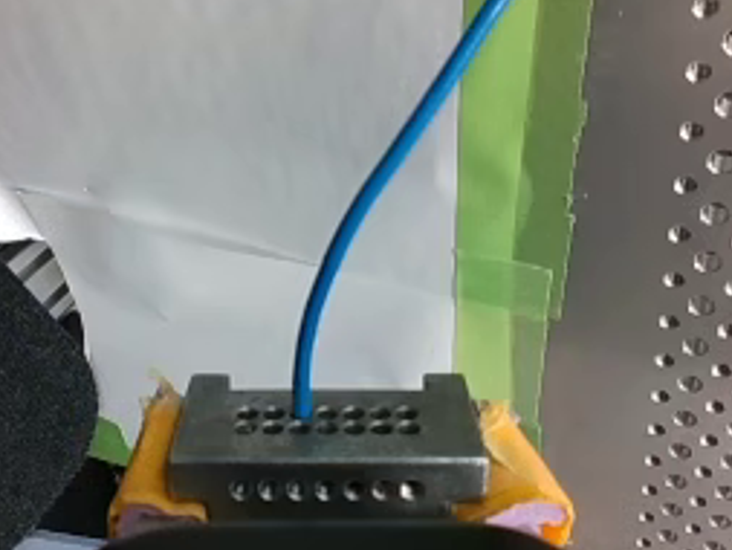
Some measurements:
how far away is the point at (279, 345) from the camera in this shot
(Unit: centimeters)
44.8 cm

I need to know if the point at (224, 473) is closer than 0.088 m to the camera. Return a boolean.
false

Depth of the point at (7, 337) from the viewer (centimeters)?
51.4 cm

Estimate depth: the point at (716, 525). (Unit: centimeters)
39.3 cm

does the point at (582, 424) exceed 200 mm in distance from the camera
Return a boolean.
true

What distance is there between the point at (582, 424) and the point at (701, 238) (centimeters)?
11.3 cm

